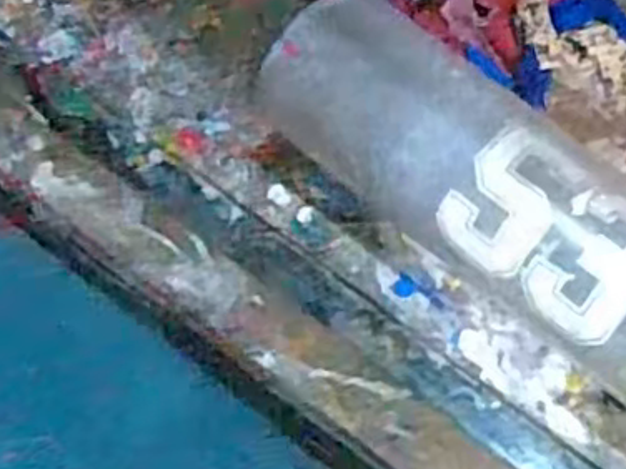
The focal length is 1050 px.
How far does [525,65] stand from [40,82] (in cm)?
25.7

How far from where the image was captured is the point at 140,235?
0.491 meters

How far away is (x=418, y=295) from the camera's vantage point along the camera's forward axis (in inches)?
20.21

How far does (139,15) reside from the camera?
612 millimetres

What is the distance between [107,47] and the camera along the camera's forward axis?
601 millimetres

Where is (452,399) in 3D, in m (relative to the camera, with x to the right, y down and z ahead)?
(0.065, 0.077, 0.493)

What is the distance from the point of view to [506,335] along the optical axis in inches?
19.62

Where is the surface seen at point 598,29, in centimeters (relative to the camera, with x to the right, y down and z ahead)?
(15.4, -11.1, 54.9)

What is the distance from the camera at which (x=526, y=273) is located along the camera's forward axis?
446mm

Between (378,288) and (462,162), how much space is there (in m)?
0.086

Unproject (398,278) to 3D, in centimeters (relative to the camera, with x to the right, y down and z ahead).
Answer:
(4.3, 2.1, 51.7)

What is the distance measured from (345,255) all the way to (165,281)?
89mm

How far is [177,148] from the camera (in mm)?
565

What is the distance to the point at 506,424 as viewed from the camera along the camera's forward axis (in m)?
0.483

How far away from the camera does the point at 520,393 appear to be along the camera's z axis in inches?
19.19
